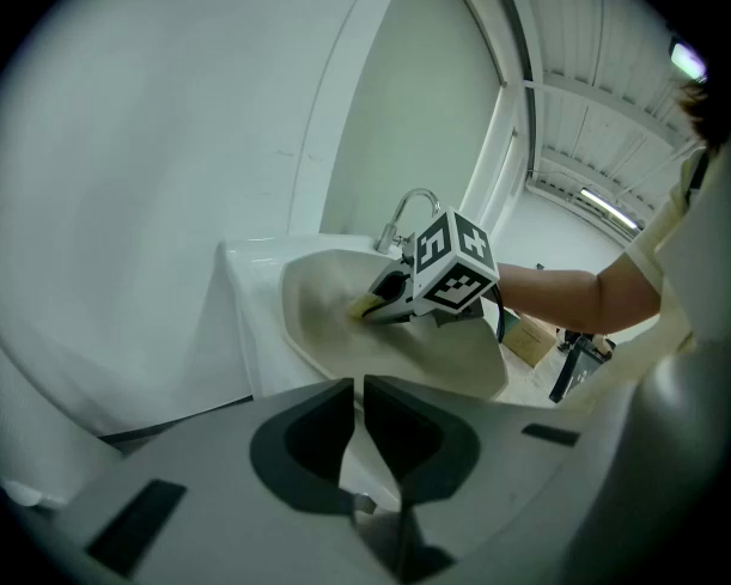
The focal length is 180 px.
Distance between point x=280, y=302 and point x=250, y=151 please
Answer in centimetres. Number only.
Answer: 34.3
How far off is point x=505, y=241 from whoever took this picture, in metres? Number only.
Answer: 2.798
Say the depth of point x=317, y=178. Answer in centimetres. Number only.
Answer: 39.3
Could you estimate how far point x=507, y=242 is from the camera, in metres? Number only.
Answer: 2.780
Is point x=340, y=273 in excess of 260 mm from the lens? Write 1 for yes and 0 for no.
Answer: 1
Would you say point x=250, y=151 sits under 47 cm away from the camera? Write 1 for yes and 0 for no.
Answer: 1
